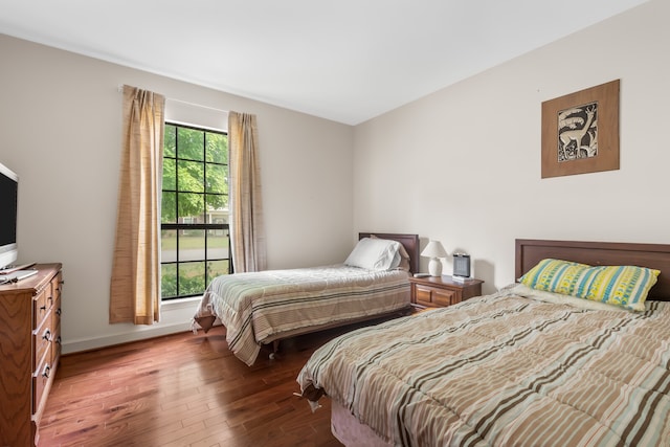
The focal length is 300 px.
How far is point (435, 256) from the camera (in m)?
3.17
